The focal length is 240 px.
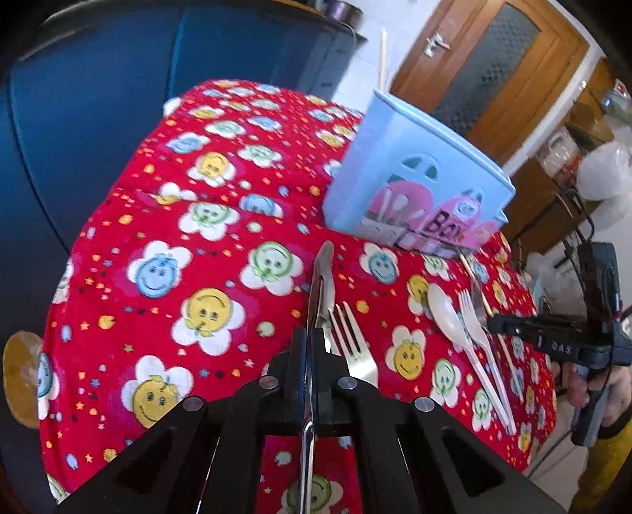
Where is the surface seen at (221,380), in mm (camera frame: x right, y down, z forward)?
(-46, 56, 111)

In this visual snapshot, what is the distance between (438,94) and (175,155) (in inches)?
59.28

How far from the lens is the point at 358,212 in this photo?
0.605ft

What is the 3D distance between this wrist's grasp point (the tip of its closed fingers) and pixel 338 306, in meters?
0.033

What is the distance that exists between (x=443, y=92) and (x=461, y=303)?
1457 mm

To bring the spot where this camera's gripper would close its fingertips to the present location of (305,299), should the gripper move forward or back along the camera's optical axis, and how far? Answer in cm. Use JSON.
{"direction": "forward", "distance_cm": 2.1}

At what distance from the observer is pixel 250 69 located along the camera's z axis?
576 mm

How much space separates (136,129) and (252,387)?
0.634 meters

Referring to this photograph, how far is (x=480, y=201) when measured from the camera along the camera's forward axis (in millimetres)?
170

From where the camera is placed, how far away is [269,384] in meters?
0.079

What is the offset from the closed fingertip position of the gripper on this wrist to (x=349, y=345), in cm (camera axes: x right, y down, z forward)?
(2.4, 1.1, 1.3)

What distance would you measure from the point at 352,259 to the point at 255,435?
0.145m

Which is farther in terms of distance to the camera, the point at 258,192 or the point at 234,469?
the point at 258,192

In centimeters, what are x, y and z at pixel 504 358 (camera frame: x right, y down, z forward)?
(21.0, 9.5, 19.0)

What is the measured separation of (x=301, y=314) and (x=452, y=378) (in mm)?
133

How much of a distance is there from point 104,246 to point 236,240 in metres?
0.094

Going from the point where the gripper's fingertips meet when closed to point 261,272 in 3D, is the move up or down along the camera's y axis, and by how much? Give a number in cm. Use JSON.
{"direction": "up", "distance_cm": 3.4}

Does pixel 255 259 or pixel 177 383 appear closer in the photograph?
pixel 177 383

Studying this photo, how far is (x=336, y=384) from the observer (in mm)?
79

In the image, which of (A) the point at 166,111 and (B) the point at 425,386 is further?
(A) the point at 166,111

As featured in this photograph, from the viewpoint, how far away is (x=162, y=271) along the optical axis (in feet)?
0.418

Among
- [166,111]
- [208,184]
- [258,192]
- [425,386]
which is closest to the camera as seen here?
[425,386]

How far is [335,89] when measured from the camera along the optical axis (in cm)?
123.9

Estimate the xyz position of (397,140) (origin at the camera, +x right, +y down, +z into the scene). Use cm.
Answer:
(5.6, -8.4, 13.4)

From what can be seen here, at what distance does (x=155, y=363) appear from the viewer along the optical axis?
3.98 inches

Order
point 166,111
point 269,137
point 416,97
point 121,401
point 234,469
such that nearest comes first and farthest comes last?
1. point 234,469
2. point 121,401
3. point 269,137
4. point 166,111
5. point 416,97

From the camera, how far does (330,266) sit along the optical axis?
0.159 metres
